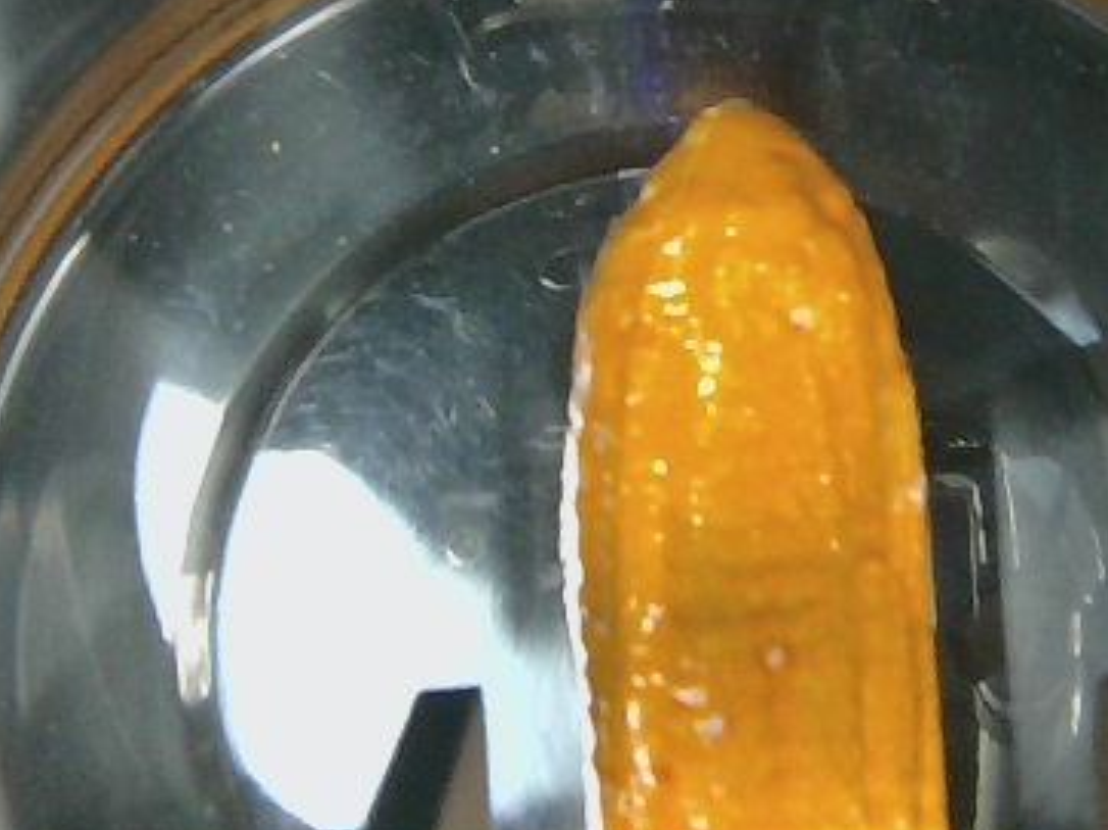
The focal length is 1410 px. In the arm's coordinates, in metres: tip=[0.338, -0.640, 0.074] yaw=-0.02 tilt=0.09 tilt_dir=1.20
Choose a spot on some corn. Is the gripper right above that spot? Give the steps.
Corn: pixel (748, 546)
Going straight down, the gripper lands at: (787, 758)
Error right in the picture ≈ -0.006 m
Error up in the picture ≈ 0.028 m
Picture right, in the arm's axes = (cos(yaw), sin(yaw)) = (cos(-0.02), sin(-0.02)) = (1.000, -0.020)
Picture up, in the arm's axes = (-sin(yaw), cos(yaw)) = (0.020, 1.000)
Move = error right · picture right + error up · picture up = -0.006 · (1.000, -0.020) + 0.028 · (0.020, 1.000) = (-0.005, 0.028) m
Goal = tip + move = (0.338, -0.640) + (-0.005, 0.028) = (0.333, -0.612) m
Distance to move = √((-0.005)² + 0.028²) = 0.028 m
Lined up (within 0.02 m)? 0.028 ≥ 0.02, so no
